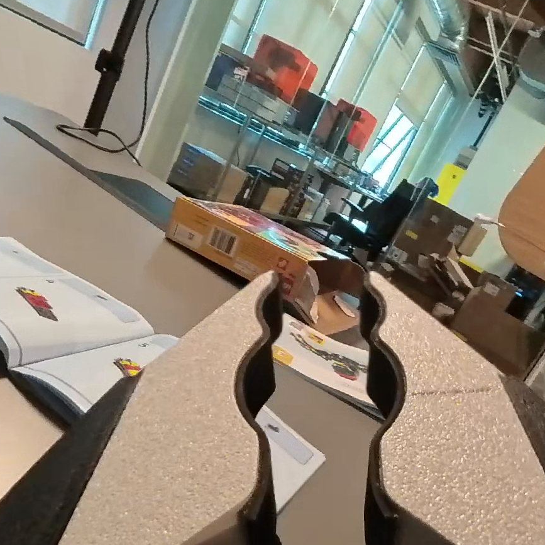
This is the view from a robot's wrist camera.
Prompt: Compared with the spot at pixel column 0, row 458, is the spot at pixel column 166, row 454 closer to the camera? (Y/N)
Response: Y

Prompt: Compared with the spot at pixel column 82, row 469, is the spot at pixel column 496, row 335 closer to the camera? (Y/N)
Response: N

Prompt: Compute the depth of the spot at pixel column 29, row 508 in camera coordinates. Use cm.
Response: 7.2

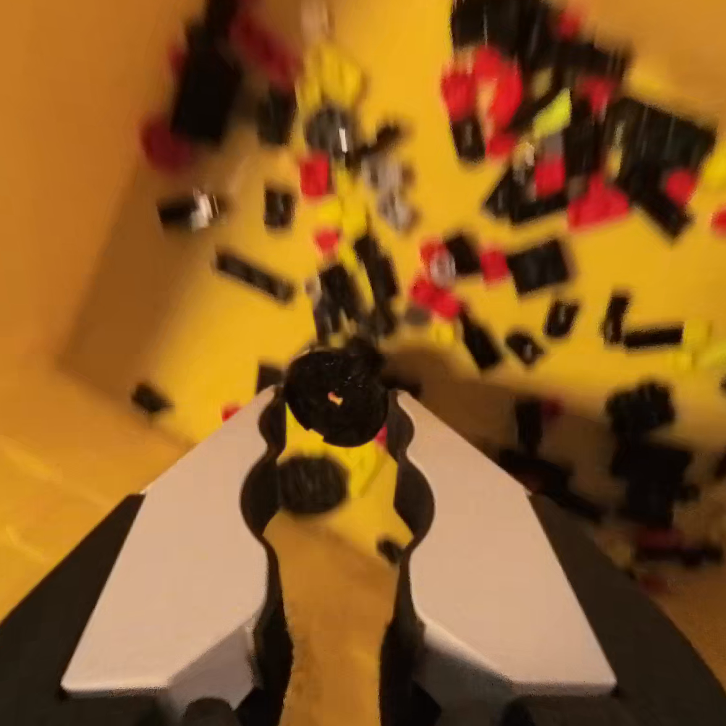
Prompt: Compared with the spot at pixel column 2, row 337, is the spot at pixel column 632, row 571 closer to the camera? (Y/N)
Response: N

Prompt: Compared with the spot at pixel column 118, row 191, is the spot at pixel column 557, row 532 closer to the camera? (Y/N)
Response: Y

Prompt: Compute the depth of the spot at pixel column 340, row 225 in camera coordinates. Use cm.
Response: 17.1

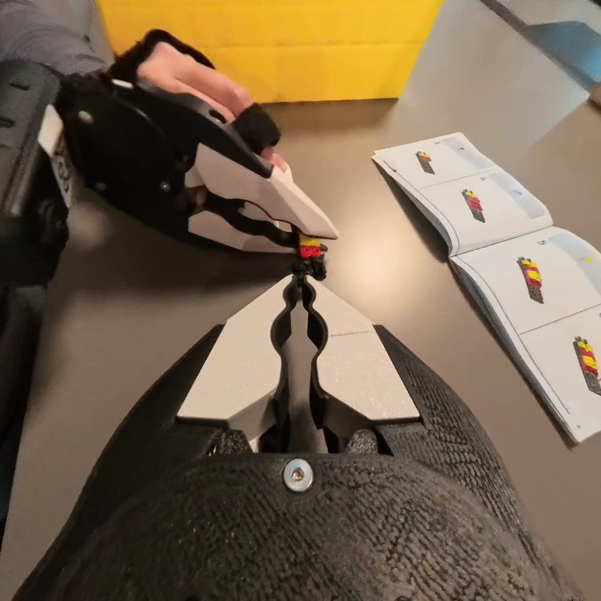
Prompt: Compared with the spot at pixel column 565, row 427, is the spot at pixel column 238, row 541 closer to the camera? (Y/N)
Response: Y

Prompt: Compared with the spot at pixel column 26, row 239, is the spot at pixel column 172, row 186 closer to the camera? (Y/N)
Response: N

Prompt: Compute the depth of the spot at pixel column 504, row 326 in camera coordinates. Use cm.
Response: 17.1

